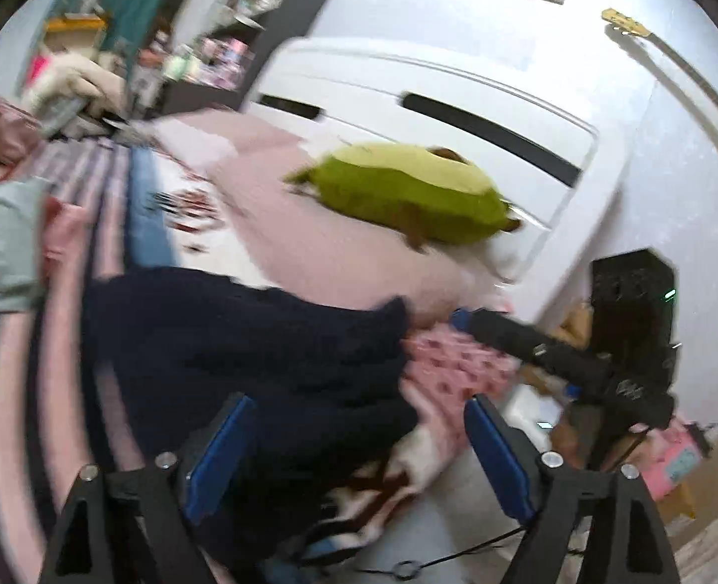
Question: What's the camera's distance to the point at [275, 561] in inches? No need to be exact. Use a full sentence.
Answer: The estimated depth of the point at [275, 561] from the camera is 6 inches.

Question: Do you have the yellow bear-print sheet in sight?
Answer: no

Question: Looking at this photo, what's the depth of the pink dotted sheet in inches? No need to be exact. Use a full sentence. Don't guess: give "N/A" if it isn't shown.
Answer: Along the camera's viewing axis, the pink dotted sheet is 17 inches out.

